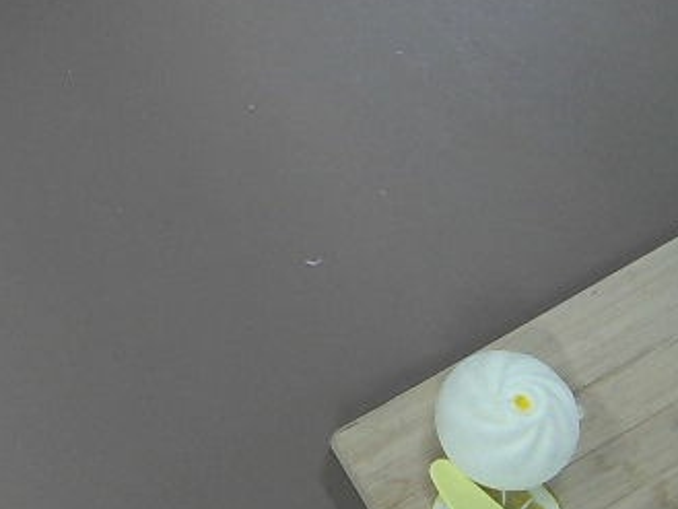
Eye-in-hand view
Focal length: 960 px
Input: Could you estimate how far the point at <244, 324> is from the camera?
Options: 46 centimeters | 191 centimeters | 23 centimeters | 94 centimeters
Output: 46 centimeters
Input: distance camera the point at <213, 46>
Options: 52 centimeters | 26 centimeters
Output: 52 centimeters
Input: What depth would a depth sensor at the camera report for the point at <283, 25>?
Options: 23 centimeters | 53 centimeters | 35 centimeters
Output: 53 centimeters
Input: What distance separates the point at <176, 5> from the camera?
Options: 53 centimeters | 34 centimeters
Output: 53 centimeters
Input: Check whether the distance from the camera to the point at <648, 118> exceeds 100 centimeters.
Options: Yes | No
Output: No
